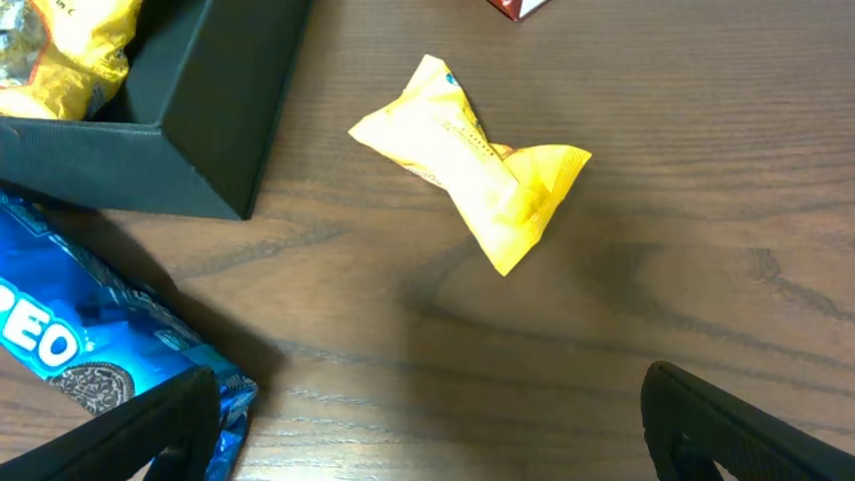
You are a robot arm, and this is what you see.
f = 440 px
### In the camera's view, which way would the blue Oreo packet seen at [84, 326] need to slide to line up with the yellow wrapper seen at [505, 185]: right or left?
right

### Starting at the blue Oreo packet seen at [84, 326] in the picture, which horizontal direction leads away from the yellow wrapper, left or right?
left

